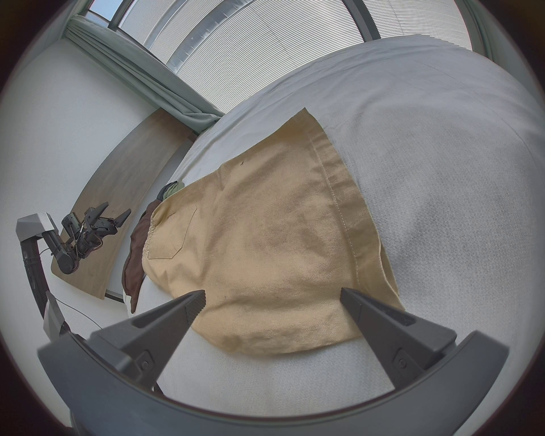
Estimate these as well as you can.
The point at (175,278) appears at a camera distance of 18.2 centimetres.
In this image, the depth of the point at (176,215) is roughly 30.6 centimetres.
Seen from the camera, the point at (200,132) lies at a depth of 115.5 centimetres.
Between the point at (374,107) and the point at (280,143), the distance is 14.3 centimetres.
